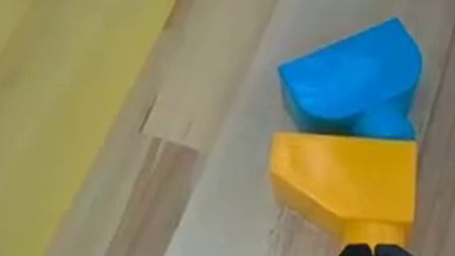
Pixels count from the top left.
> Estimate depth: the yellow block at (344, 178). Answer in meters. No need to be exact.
Estimated at 0.27 m.
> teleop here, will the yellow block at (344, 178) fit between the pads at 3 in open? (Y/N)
Y
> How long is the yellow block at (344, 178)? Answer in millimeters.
I'd say 62 mm.
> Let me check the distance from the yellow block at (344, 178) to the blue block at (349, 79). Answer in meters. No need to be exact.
Approximately 0.05 m.
